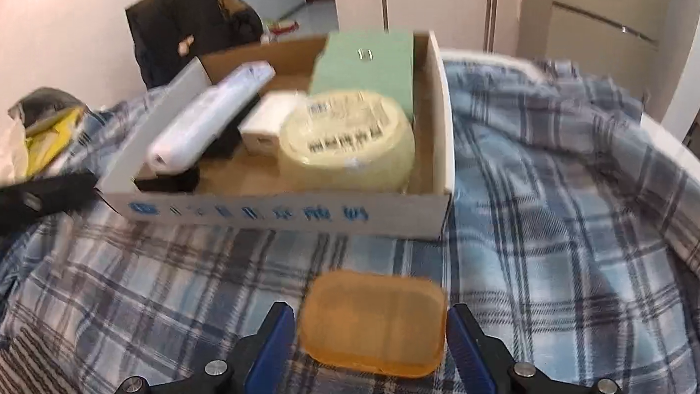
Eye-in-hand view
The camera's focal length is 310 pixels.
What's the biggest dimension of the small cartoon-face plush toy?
not in the image
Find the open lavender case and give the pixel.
can't see any open lavender case
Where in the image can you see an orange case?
x=373, y=324
